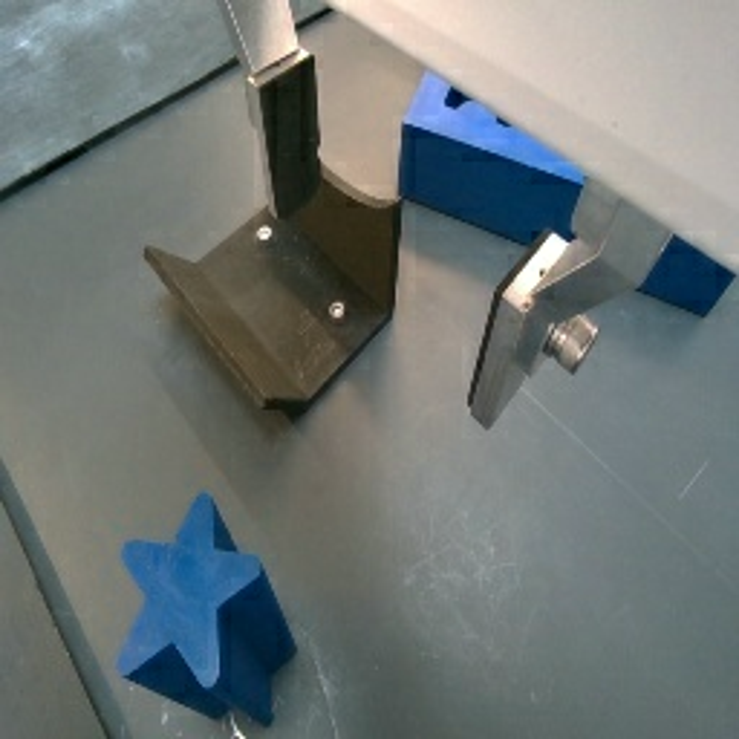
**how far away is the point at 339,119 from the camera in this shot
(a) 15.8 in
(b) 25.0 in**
a

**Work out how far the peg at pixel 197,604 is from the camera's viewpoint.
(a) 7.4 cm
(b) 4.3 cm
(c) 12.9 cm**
c

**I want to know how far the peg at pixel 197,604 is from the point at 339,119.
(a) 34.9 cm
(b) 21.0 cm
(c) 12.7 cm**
a

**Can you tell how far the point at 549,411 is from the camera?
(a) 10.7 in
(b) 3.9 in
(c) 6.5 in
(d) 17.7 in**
a

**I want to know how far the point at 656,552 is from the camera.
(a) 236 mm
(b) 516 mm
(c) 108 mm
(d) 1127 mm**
a

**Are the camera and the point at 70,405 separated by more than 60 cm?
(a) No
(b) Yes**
a

